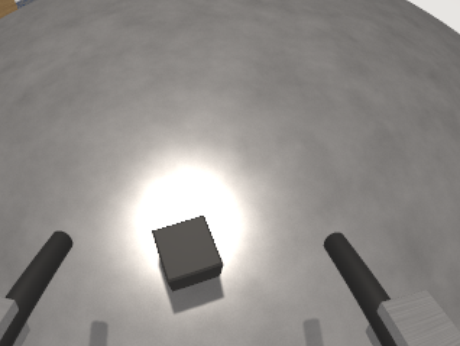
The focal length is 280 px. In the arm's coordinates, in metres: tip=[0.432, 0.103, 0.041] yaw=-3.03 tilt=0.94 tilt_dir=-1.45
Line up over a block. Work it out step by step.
Block: at (187, 252)
Where the gripper would land if it went straight down: (198, 266)
Gap right in the image ≈ -0.006 m
Gap up in the image ≈ 0.008 m
Image right, in the arm's axes = (cos(yaw), sin(yaw)) = (cos(-3.03), sin(-3.03)) = (-0.994, -0.111)
Image up, in the arm's axes = (-sin(yaw), cos(yaw)) = (0.111, -0.994)
Move = gap right × image right + gap up × image up = -0.006 × (-0.994, -0.111) + 0.008 × (0.111, -0.994) = (0.007, -0.007) m
New position = tip + move = (0.432, 0.103) + (0.007, -0.007) = (0.439, 0.096) m
Distance to move = √(0.007² + (-0.007)²) = 0.010 m
Lined up already (within 0.02 m)? 0.010 < 0.02, so yes
